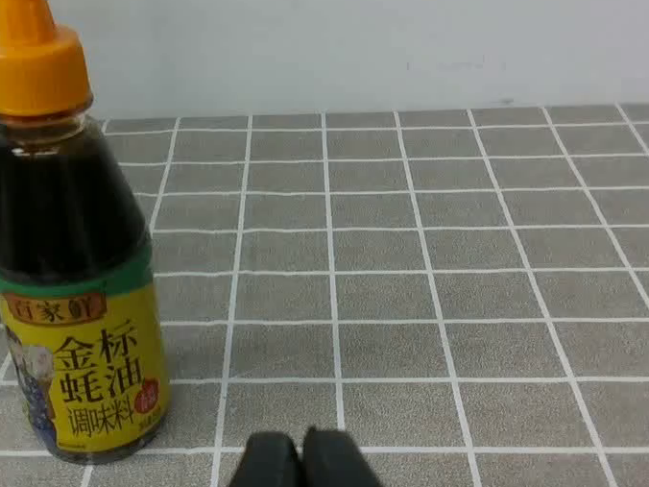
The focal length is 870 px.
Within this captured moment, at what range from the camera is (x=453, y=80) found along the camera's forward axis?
573 millimetres

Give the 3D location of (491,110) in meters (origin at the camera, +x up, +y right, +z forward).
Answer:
(0.086, 0.107, 0.575)

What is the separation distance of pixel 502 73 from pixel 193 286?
270 millimetres

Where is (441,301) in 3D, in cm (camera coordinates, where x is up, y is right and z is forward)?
(-2.6, 5.3, 40.0)

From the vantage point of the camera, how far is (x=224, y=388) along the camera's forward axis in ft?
1.159

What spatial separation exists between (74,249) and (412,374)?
15.3 centimetres

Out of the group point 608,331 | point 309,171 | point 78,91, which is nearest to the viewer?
point 78,91

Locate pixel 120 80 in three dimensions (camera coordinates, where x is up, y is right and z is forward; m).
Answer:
(0.106, -0.133, 0.563)

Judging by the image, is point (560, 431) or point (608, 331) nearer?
point (560, 431)

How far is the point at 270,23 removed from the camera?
0.547 m

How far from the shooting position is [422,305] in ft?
1.303

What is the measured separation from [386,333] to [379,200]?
0.390 ft

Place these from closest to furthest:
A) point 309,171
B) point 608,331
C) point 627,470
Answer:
point 627,470 → point 608,331 → point 309,171

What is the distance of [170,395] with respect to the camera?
35.0cm

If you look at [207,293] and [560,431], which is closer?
[560,431]

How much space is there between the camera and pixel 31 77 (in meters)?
0.247

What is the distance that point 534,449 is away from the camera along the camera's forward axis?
323 mm

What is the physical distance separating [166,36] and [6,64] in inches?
12.39

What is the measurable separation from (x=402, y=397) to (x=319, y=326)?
57 mm

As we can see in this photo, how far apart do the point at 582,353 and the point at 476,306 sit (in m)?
0.050

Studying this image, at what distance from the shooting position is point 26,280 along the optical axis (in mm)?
272

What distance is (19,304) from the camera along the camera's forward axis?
27.7 cm
